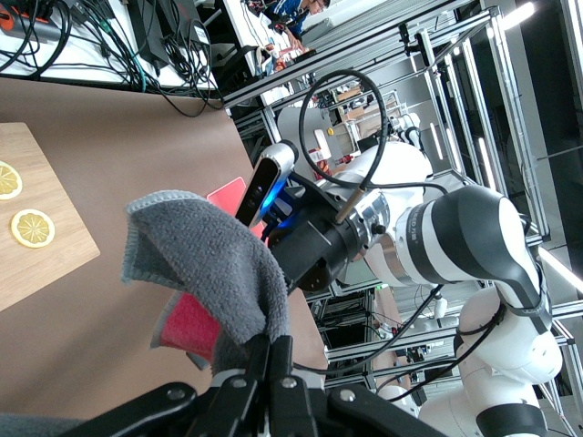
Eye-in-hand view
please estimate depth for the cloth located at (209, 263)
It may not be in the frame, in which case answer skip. That's 15.4 centimetres.
